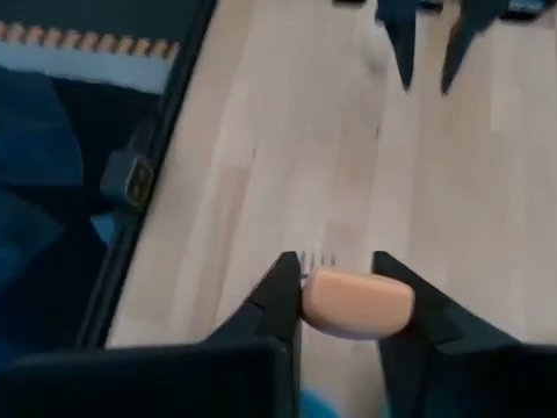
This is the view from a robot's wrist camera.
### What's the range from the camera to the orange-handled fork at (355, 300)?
70 millimetres

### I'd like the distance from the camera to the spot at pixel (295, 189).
419 millimetres

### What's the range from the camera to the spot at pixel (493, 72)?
475 millimetres

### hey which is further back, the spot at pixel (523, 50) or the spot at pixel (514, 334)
the spot at pixel (523, 50)

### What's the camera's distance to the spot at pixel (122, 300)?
381 millimetres

